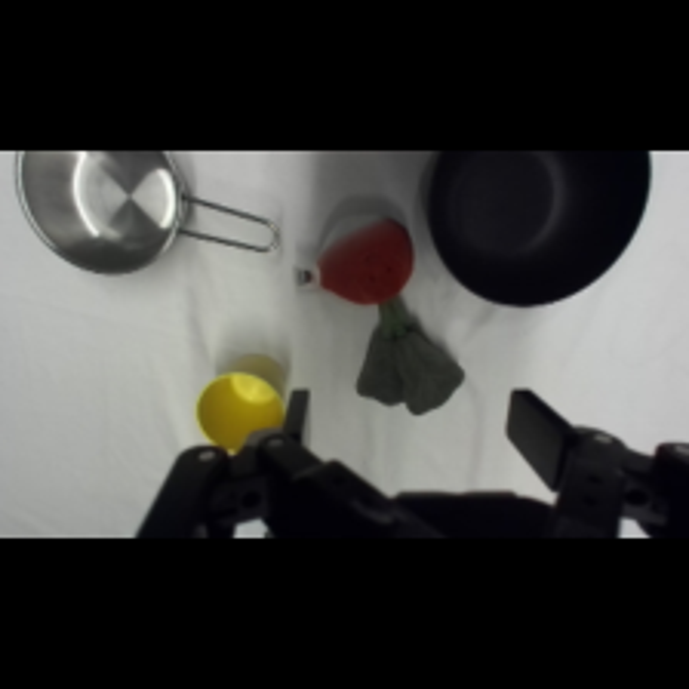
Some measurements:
Input: distance the spot at pixel x=672, y=238 and the bowl @ x=536, y=223
Output: 5.5 inches
Input: I want to know how far the spot at pixel x=318, y=284 is from the camera.
Output: 13.1 inches
Input: Between the metal pan @ x=96, y=207 and the spot at pixel x=318, y=284, what's the distance?
Output: 8.6 inches
Input: Estimate the distance between the camera and the metal pan @ x=96, y=207.
Output: 13.5 inches
Input: Would you say the bowl @ x=536, y=223 lies more than 6 inches from where the camera is?
Output: Yes
